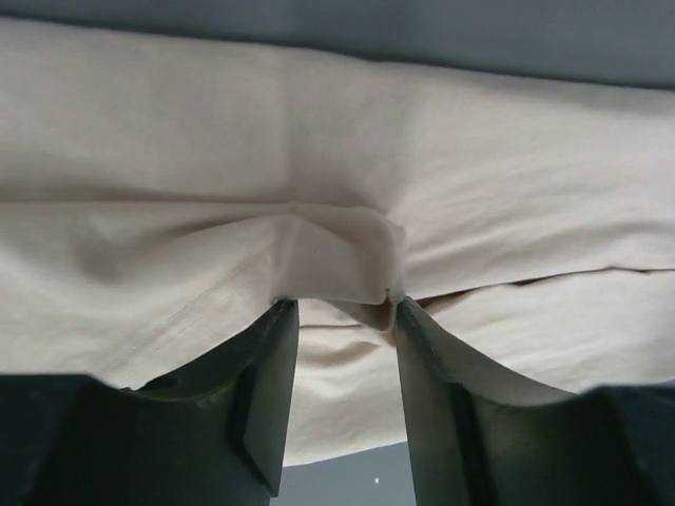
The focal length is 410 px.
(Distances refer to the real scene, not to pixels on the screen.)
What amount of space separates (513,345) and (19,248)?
0.792 feet

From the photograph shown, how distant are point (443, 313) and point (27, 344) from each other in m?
0.17

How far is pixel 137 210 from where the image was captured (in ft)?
0.45

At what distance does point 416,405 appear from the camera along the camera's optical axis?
10.5 centimetres

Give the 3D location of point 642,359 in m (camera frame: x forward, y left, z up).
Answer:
(0.304, -0.224, -0.079)

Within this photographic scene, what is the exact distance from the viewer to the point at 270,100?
132mm

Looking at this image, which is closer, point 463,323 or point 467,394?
point 467,394

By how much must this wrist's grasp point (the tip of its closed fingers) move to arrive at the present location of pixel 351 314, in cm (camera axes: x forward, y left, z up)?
(1.9, -0.3, -0.6)

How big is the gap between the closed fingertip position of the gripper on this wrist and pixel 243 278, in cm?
4.2

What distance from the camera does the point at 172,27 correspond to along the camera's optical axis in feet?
0.39

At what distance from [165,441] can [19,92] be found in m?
0.11

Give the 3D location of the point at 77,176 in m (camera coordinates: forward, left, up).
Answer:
(0.127, 0.083, 0.024)

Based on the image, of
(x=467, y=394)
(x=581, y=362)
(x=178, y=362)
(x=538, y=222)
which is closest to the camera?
(x=467, y=394)

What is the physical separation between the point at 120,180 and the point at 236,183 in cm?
3.7

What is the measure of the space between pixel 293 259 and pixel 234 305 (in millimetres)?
33

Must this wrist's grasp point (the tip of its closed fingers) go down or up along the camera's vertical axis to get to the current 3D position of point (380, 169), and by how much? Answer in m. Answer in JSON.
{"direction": "up", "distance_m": 0.051}

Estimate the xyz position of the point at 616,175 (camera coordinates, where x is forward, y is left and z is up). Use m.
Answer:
(0.193, -0.130, 0.037)

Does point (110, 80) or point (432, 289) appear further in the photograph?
point (432, 289)

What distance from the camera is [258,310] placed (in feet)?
0.55

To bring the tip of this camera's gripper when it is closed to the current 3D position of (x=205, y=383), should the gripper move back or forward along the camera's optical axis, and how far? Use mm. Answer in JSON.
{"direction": "back", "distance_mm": 76}

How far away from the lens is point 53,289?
136mm

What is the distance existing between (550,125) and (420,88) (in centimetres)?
6.4

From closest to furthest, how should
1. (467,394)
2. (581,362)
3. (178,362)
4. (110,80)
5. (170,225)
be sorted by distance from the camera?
(467,394)
(110,80)
(170,225)
(178,362)
(581,362)

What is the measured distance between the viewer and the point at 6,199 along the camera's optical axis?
12.6cm

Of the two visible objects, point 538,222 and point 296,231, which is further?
point 538,222

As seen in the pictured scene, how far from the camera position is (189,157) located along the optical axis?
0.443 ft

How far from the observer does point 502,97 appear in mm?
154
